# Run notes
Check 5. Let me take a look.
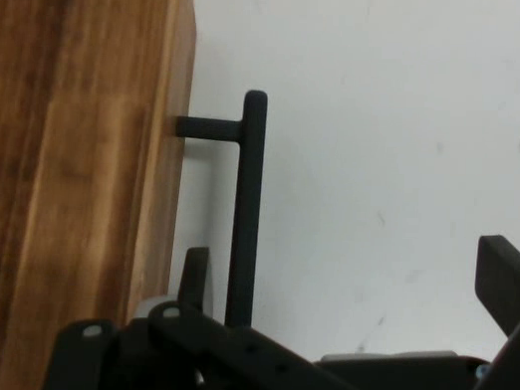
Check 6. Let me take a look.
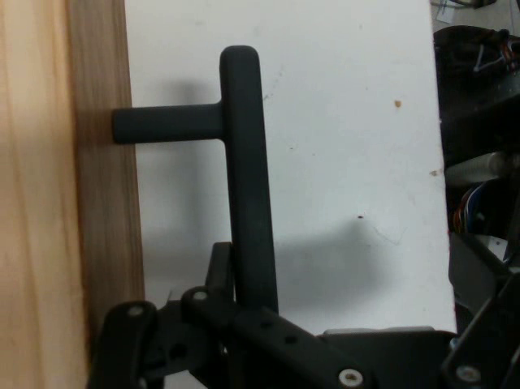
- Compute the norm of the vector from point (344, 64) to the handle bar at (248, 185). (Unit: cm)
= 11.5
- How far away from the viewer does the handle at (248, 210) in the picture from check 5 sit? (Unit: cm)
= 35.6
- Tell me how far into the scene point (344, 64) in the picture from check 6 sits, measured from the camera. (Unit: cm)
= 24.9
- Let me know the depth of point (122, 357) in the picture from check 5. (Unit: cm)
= 13.1
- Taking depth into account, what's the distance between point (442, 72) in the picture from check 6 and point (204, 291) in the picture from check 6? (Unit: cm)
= 62.7
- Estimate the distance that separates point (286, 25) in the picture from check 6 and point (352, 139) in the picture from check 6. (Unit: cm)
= 6.6
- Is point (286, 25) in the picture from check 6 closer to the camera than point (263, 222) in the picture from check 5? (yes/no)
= Yes.
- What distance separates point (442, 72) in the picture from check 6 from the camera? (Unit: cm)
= 67.3
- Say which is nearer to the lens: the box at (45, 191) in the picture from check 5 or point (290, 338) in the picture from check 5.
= box at (45, 191) in the picture from check 5
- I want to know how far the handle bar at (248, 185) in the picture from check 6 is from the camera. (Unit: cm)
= 16.5
